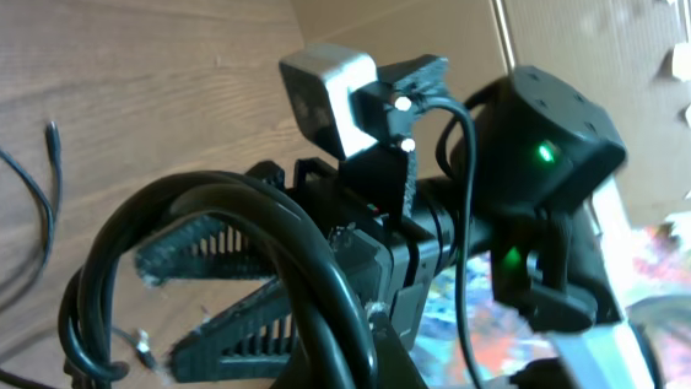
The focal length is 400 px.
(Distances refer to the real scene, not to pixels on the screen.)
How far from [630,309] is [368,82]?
105.2 cm

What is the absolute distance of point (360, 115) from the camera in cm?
16.1

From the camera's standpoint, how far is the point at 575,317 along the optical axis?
0.227 meters

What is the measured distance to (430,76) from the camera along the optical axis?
0.540 feet

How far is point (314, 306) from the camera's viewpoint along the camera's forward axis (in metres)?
0.072

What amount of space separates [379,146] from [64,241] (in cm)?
37.2

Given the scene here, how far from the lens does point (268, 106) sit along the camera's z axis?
0.763m

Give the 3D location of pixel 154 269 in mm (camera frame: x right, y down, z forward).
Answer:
(-84, 33, 179)

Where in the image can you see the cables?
[308,247]

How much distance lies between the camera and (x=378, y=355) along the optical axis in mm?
69

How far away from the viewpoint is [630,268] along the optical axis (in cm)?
88.3

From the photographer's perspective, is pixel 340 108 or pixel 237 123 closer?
pixel 340 108

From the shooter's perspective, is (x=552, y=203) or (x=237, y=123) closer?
(x=552, y=203)

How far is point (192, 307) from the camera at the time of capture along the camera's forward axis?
20.36 inches

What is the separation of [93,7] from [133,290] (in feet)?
1.098

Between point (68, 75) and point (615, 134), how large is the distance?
0.503m

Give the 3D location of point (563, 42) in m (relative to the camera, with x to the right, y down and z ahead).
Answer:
(0.436, -0.304, 0.771)
